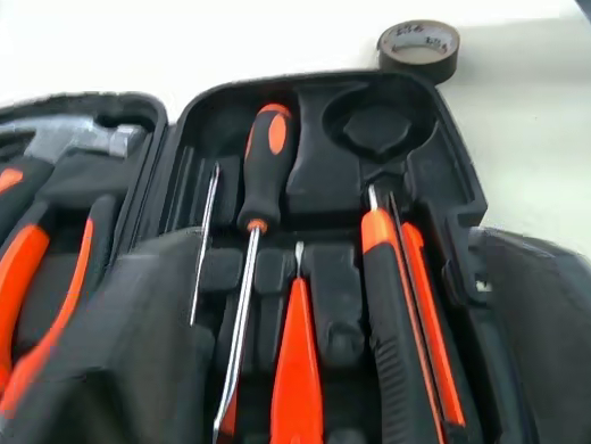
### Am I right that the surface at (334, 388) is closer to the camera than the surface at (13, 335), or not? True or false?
True.

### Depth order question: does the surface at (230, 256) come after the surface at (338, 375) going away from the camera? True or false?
True.

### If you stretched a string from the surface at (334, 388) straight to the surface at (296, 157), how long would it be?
Roughly 0.119m.

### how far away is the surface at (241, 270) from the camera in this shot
Roughly 0.190m.

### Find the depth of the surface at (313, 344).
Roughly 0.166m.

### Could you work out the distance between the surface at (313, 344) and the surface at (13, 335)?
Roughly 0.126m.

